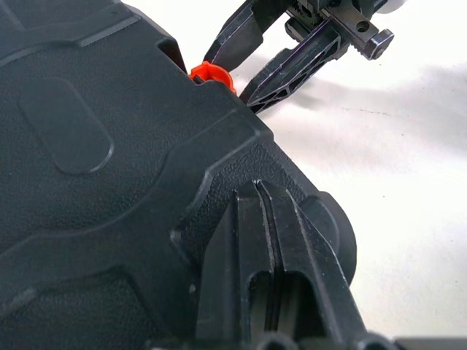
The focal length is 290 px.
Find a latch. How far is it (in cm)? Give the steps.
Pixel: (211, 73)
Endpoints: (192, 69), (232, 81)
Span in pixels = √((232 − 192)² + (81 − 69)²) = 42 px
True span ≈ 2.4 cm
Depth = focal length × true span ÷ span in pixels = 290 × 2.4 ÷ 42 = 16.6 cm
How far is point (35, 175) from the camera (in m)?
0.098
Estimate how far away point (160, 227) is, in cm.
9.2
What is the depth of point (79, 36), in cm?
12.9
